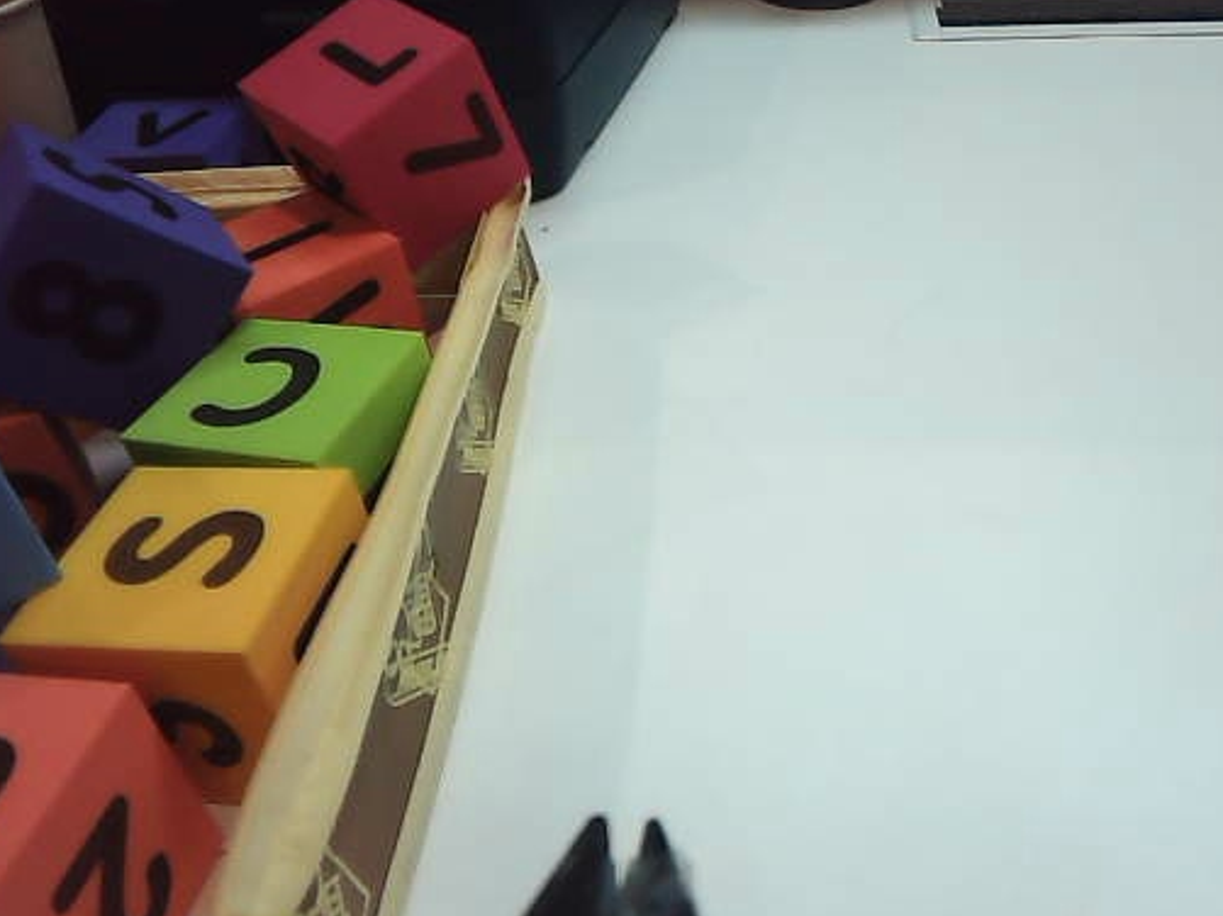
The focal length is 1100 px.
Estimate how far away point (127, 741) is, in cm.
19.0
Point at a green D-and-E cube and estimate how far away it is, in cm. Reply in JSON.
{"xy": [288, 393], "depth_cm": 25.4}
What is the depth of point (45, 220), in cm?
23.6
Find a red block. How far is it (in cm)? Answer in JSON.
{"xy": [381, 105], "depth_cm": 29.8}
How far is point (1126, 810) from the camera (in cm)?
22.3
